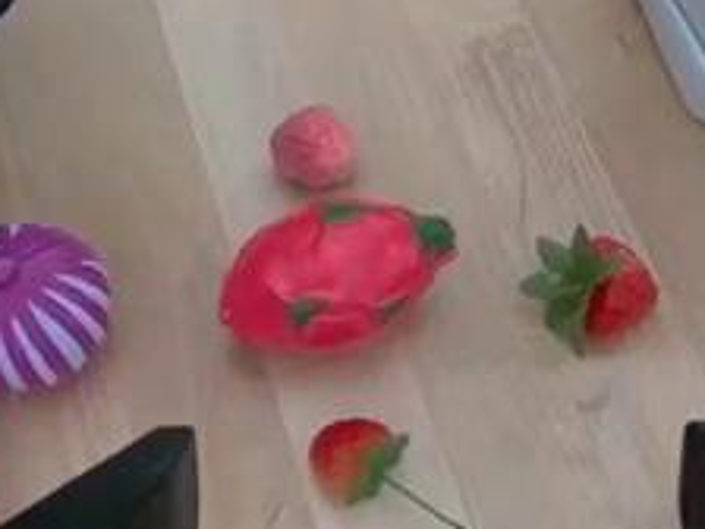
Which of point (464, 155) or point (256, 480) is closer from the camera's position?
point (256, 480)

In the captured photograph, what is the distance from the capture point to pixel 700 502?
0.325 feet

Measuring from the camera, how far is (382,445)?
0.32 meters

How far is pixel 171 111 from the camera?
0.38 m

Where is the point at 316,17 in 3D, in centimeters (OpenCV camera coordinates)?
(-1.4, -9.7, 40.5)

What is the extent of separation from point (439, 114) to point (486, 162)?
2.6cm

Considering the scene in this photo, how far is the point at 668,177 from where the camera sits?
1.239 ft

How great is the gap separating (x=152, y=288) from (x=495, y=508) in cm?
13.6

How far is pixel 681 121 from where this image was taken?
389 mm

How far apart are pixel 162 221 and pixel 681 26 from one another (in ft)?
0.67

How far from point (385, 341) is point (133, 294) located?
88mm

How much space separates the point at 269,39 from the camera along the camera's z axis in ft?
1.31

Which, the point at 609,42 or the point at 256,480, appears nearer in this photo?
the point at 256,480

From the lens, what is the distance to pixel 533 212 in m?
0.37

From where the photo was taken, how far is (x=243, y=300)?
315mm

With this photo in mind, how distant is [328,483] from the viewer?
314 millimetres

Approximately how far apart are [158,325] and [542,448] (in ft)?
0.44

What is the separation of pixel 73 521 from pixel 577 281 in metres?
0.27

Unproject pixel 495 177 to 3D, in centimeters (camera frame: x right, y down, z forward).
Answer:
(5.2, -3.1, 37.5)

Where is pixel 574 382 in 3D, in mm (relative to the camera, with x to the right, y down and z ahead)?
(74, 40, 341)
